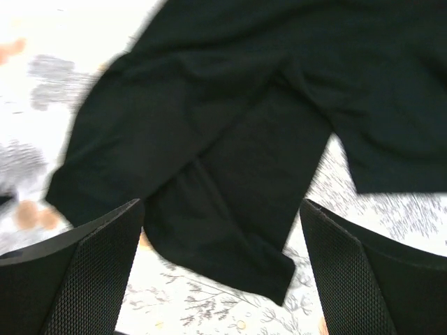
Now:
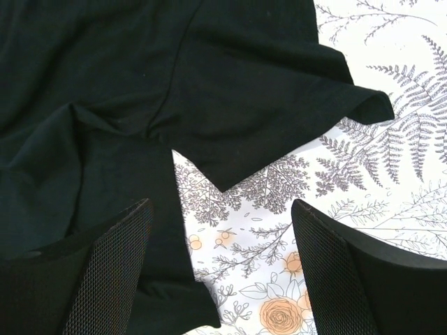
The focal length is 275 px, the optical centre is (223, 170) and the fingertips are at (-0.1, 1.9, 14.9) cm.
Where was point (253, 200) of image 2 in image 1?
[378, 216]
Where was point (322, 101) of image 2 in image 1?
out of view
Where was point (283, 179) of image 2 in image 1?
[417, 213]
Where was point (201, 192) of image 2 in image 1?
[336, 185]
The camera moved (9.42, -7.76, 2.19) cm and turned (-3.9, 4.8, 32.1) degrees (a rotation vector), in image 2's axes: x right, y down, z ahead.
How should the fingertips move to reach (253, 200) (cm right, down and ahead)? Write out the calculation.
Same point in image 1: (378, 216)
Lens distortion: small
With the camera's turn undone = (378, 216) rotated by (3.9, -4.8, -32.1) degrees = (346, 117)
Disparity in x = 346 - 253 = 93 px
Pixels from centre = 346 - 223 = 123 px
Depth = (focal length × move right - pixels from centre × move ahead) / disparity = (275 × 9.42 - 123 × 2.19) / 93 = (2590.5 - 269.37) / 93 = 2321.13 / 93 = 25.0 cm
Right of the camera = (x - centre x) × depth / focal length = (253 - 223) × 25.0 / 275 = 2.7 cm
Down from the camera = (y - centre y) × depth / focal length = (200 - 170) × 25.0 / 275 = 2.7 cm
From the fingertips = (right, down, depth) - fingertips = (2.7, 2.7, 25.0) - (-0.1, 1.9, 14.9) = (2.8, 0.8, 10.1) cm
Is that point where the fingertips would close? no
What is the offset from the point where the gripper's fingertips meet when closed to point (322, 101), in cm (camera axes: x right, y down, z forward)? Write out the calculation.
Same point in image 1: out of view, so can't triangulate
Estimated depth ≈ 21.0 cm
Right of the camera = (x - centre x) × depth / focal length = (322 - 223) × 21.0 / 275 = 7.6 cm
Down from the camera = (y - centre y) × depth / focal length = (101 - 170) × 21.0 / 275 = -5.3 cm
From the fingertips = (right, down, depth) - fingertips = (7.6, -5.3, 21.0) - (-0.1, 1.9, 14.9) = (7.7, -7.2, 6.1) cm
Is that point where the fingertips would close? no
